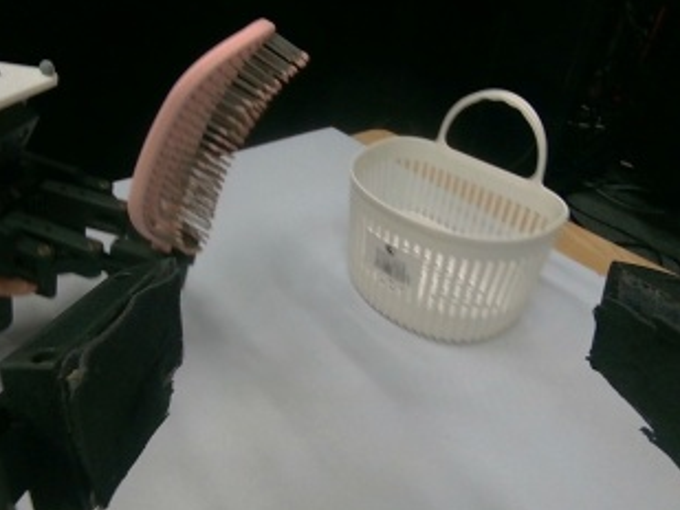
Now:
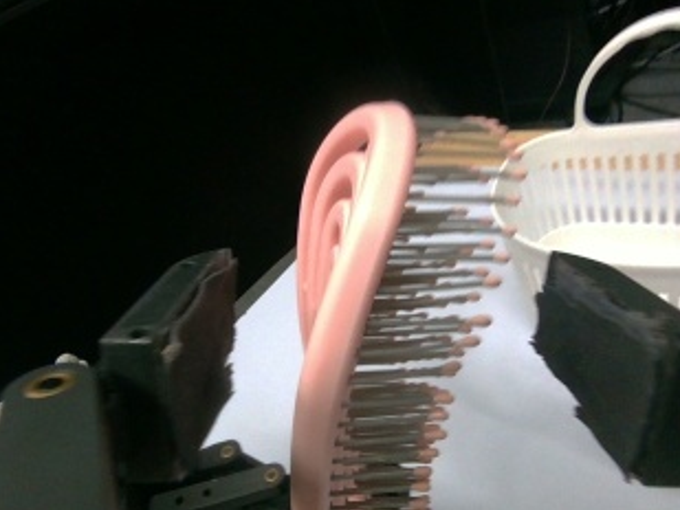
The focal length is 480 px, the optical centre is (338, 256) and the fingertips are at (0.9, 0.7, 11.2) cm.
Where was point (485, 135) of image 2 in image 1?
[286, 47]
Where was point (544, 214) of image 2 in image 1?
[394, 200]
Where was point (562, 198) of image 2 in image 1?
[404, 190]
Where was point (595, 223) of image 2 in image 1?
[418, 214]
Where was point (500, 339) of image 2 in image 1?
[323, 259]
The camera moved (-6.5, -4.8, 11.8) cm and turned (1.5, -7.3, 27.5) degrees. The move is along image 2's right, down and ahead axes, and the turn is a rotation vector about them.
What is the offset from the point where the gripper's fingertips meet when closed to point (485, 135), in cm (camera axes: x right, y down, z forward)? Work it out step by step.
In image 1: (286, 47)
Lens distortion: small
Without the rotation = (286, 47) rotated by (-1.5, 7.3, -27.5) degrees = (260, 97)
Disparity in x = 260 - 485 = -225 px
Pixels from centre = 260 - 338 = -78 px
Depth = (focal length * move right - pixels from centre * move ahead) / disparity = (480 * (-6.5) - (-78) * 11.8) / (-225) = (-3120 - (-920.4)) / (-225) = -2199.6 / (-225) = 9.8 cm
Right of the camera = (x - centre x) * depth / focal length = (485 - 338) * 9.8 / 480 = 3.0 cm
Down from the camera = (y - centre y) * depth / focal length = (135 - 256) * 9.8 / 480 = -2.5 cm
From the fingertips = (right, down, depth) - fingertips = (3.0, -2.5, 9.8) - (0.9, 0.7, 11.2) = (2.1, -3.2, -1.4) cm
If I closed now, would that point be between the fingertips? no
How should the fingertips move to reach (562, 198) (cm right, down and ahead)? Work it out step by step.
In image 1: (404, 190)
Lens distortion: small
Without the rotation = (404, 190) rotated by (-1.5, 7.3, -27.5) degrees = (429, 163)
Disparity in x = 429 - 562 = -133 px
Pixels from centre = 429 - 338 = 91 px
Depth = (focal length * move right - pixels from centre * move ahead) / disparity = (480 * (-6.5) - 91 * 11.8) / (-133) = (-3120 - 1073.8) / (-133) = -4193.8 / (-133) = 31.5 cm
Right of the camera = (x - centre x) * depth / focal length = (562 - 338) * 31.5 / 480 = 14.7 cm
Down from the camera = (y - centre y) * depth / focal length = (198 - 256) * 31.5 / 480 = -3.8 cm
From the fingertips = (right, down, depth) - fingertips = (14.7, -3.8, 31.5) - (0.9, 0.7, 11.2) = (13.8, -4.5, 20.3) cm
If I closed now, would that point be between the fingertips? no
